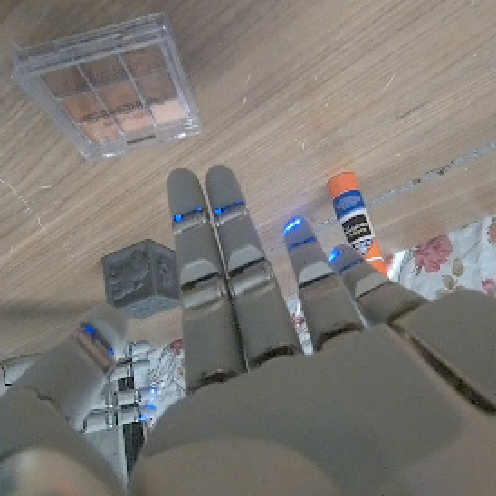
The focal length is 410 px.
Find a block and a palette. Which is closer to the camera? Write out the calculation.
Block: pixel (142, 290), depth ~ 38.0 cm
Palette: pixel (102, 76), depth ~ 19.2 cm
Compare the depths: 19.2 < 38.0
Closer: palette
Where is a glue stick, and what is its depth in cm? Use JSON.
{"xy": [352, 212], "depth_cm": 35.2}
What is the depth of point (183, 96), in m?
0.22
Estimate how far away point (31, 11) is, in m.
0.16
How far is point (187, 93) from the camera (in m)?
0.22
